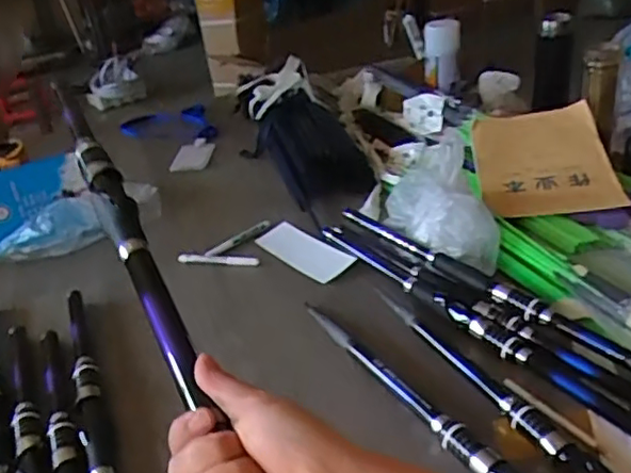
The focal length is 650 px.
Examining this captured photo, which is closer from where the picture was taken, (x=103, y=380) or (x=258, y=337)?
(x=103, y=380)

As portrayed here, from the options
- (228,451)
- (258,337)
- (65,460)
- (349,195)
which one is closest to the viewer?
(228,451)

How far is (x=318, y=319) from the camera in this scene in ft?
2.624

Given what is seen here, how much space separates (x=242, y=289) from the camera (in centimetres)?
90.4

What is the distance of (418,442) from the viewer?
0.642 meters

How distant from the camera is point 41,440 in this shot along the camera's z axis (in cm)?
65.5

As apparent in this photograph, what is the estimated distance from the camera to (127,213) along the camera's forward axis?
19.57 inches

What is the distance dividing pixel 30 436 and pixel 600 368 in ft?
1.896

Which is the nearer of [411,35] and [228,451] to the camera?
[228,451]

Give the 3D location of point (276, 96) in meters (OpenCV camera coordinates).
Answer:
(-0.079, -0.284, 1.322)

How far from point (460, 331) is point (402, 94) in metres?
0.646

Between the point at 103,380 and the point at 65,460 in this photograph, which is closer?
the point at 65,460

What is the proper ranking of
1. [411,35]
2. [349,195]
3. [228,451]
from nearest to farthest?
[228,451] < [349,195] < [411,35]

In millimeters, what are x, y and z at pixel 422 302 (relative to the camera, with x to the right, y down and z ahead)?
(130, 80, 793)

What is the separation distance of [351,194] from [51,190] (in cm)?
48.5

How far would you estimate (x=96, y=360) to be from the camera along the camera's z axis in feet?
2.477

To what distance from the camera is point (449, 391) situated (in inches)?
27.13

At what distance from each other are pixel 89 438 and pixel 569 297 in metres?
0.545

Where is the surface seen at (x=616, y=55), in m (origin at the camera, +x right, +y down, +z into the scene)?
(0.479, -0.287, 1.038)

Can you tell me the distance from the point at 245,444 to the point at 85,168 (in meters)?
0.333

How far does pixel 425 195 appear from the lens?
879 mm

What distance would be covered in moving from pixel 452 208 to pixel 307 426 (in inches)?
21.97

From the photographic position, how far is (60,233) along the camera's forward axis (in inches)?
38.05
